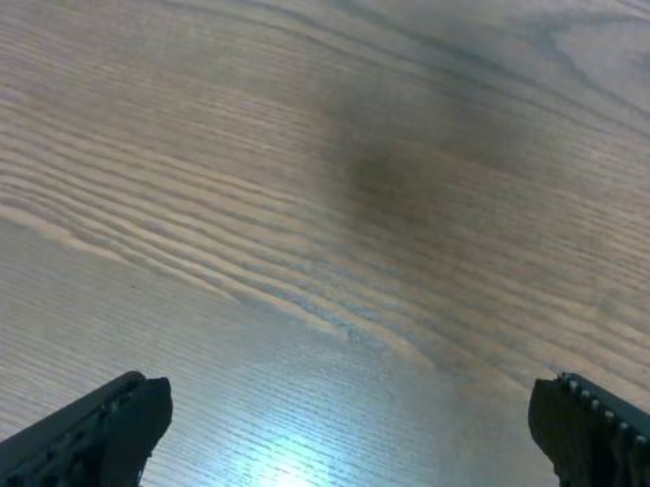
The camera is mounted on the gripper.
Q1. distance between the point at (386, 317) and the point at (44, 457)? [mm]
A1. 238 millimeters

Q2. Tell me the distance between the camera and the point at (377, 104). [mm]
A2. 315 millimeters

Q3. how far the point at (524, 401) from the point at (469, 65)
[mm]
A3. 235 millimeters

